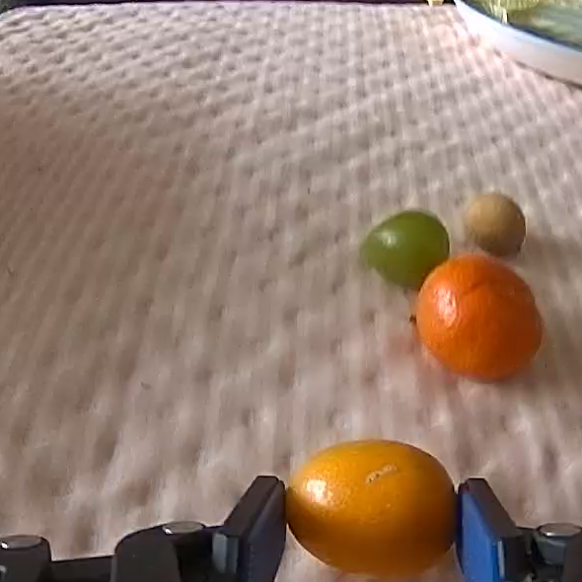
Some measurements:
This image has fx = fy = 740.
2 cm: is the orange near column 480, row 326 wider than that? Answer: Yes.
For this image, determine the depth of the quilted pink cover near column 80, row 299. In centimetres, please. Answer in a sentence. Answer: From where the picture was taken, the quilted pink cover near column 80, row 299 is about 23.8 cm away.
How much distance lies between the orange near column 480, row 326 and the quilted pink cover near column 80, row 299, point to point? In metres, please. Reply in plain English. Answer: Straight-line distance, the orange near column 480, row 326 to the quilted pink cover near column 80, row 299: 0.134 m.
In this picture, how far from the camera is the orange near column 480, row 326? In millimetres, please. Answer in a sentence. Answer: The range from the camera to the orange near column 480, row 326 is 211 mm.
